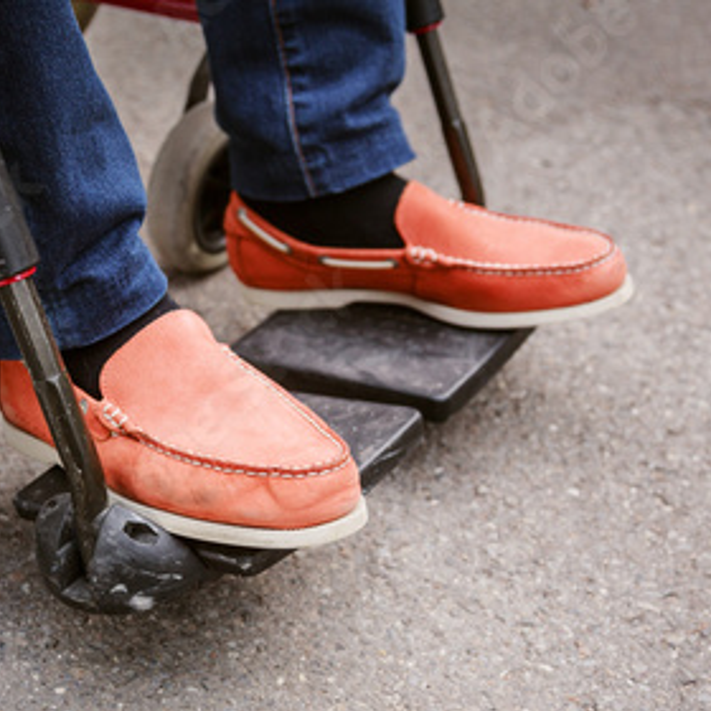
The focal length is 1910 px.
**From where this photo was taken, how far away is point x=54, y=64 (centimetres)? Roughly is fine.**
Its depth is about 101 centimetres.

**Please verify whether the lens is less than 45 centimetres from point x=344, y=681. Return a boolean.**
False

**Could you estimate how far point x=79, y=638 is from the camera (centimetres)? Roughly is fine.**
I'd say 110 centimetres.

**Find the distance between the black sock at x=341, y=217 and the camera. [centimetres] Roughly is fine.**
Its depth is about 125 centimetres.

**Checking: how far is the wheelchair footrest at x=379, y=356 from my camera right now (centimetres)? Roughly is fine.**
Its depth is about 124 centimetres.

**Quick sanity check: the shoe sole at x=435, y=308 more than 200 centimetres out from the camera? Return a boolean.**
False

